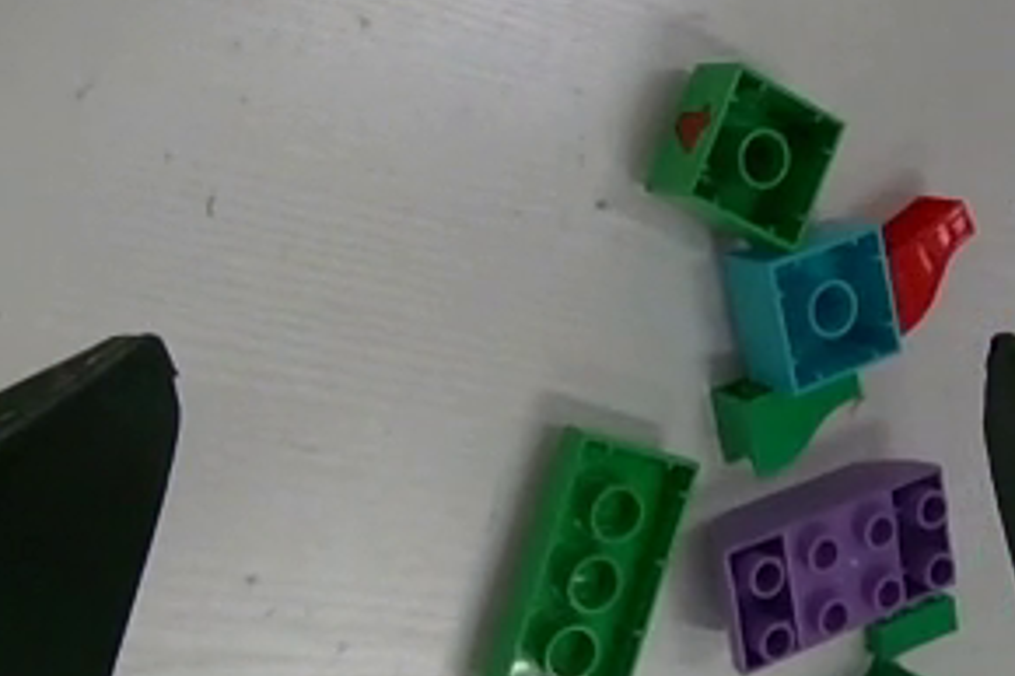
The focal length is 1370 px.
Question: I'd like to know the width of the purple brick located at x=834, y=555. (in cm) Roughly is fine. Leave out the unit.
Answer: 4

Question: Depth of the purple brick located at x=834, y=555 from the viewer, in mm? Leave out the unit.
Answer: 316

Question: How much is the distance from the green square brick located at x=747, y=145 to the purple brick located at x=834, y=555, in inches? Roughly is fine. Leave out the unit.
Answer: 4

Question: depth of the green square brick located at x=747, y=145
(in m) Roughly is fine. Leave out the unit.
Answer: 0.30

